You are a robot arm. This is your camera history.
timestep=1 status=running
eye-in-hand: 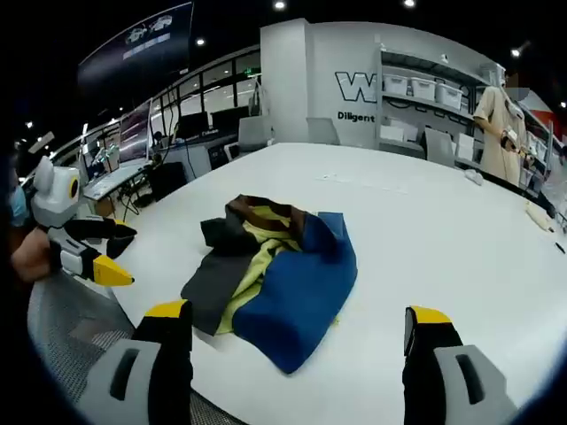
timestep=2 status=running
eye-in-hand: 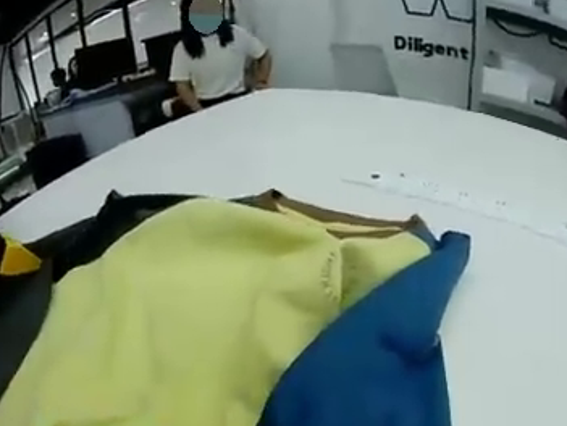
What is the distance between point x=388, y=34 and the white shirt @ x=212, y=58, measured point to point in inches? The straight-line distance between point x=388, y=34 and the white shirt @ x=212, y=58 is 50.5 inches.
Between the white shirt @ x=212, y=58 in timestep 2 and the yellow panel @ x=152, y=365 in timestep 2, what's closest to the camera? Comparing the white shirt @ x=212, y=58 in timestep 2 with the yellow panel @ x=152, y=365 in timestep 2, the nearer to the camera is the yellow panel.
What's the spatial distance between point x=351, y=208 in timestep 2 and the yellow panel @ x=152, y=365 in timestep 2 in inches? The direct distance between point x=351, y=208 in timestep 2 and the yellow panel @ x=152, y=365 in timestep 2 works out to 8.5 inches.
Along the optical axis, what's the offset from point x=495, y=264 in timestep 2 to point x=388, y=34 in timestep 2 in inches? The distance from the camera to point x=388, y=34 in timestep 2 exceeds that to point x=495, y=264 in timestep 2 by 76.4 inches.
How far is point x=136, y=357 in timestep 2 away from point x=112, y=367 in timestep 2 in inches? The 3D distance between point x=136, y=357 in timestep 2 and point x=112, y=367 in timestep 2 comes to 0.6 inches.
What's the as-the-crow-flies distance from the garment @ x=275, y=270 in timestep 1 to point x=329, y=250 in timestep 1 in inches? The 3D distance between the garment @ x=275, y=270 in timestep 1 and point x=329, y=250 in timestep 1 comes to 3.3 inches.
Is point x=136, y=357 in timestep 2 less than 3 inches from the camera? no
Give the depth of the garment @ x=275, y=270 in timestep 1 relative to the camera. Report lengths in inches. The depth of the garment @ x=275, y=270 in timestep 1 is 8.4 inches.
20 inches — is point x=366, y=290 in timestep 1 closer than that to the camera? yes
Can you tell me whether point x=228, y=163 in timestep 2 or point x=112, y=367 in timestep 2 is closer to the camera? Between point x=228, y=163 in timestep 2 and point x=112, y=367 in timestep 2, the one that comes first in depth is point x=112, y=367 in timestep 2.
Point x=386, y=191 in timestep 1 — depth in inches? In camera coordinates, point x=386, y=191 in timestep 1 has a depth of 19.1 inches.
